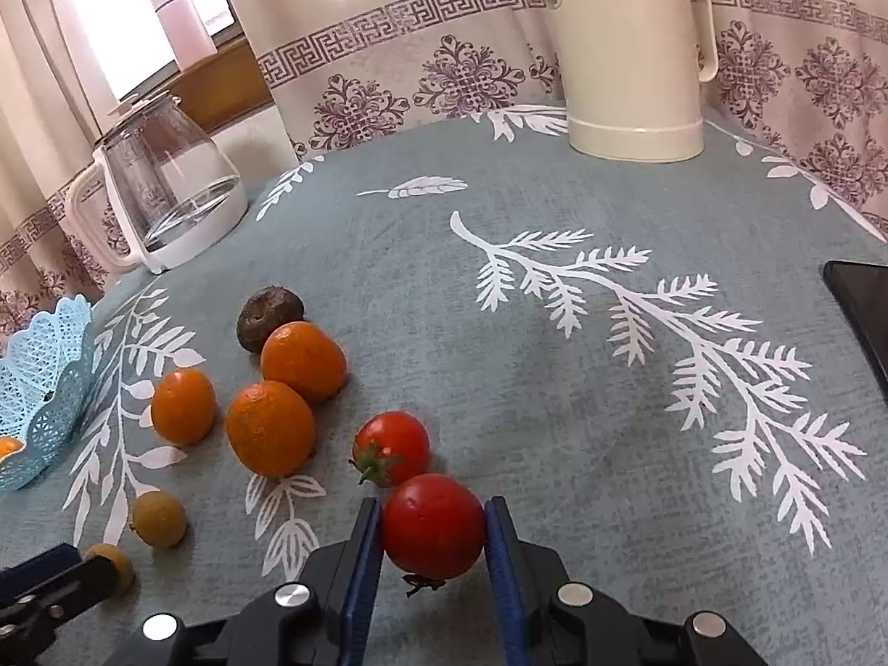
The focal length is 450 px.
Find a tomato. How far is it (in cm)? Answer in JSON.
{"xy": [432, 526], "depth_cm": 10.7}
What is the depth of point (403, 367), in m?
0.204
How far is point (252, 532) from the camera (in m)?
0.165
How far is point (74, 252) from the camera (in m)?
0.622
